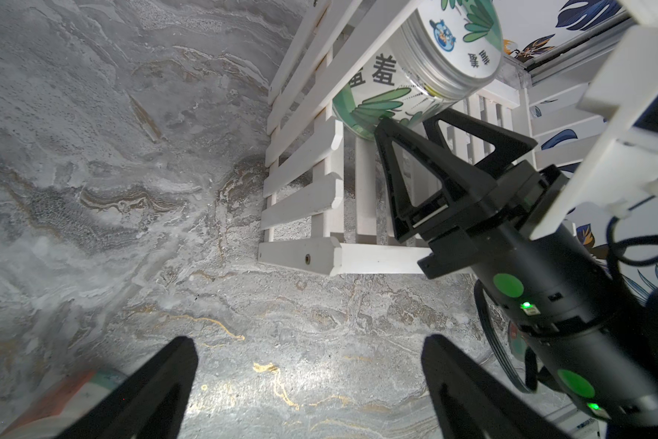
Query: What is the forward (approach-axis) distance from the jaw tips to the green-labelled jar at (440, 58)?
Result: 4 inches
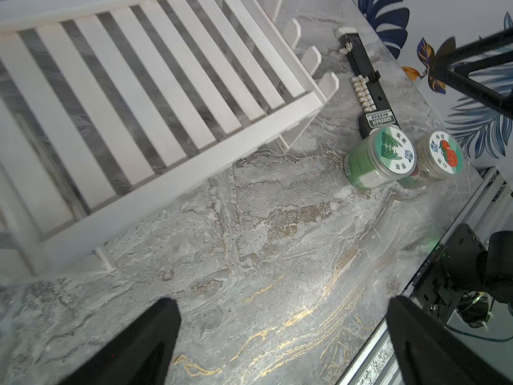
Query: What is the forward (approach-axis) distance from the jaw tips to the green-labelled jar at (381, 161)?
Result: 10 inches
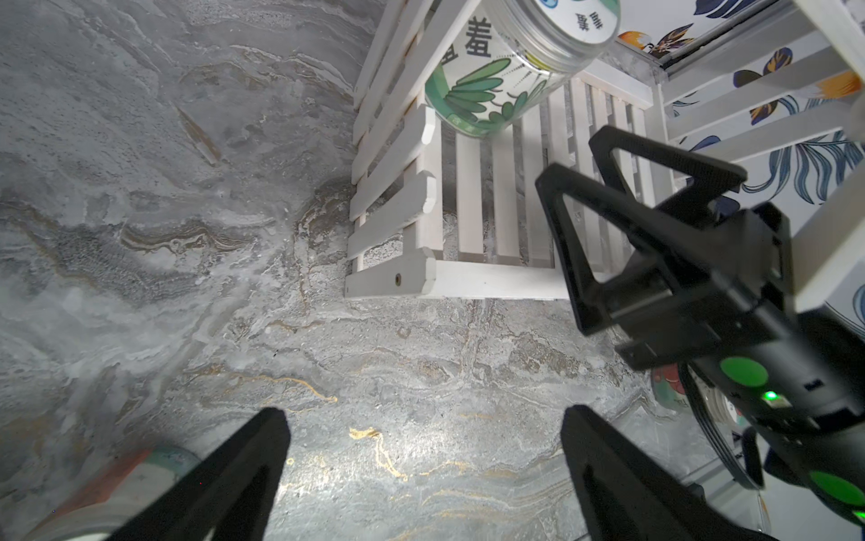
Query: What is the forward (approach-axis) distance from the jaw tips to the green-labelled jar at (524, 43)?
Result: 4 inches
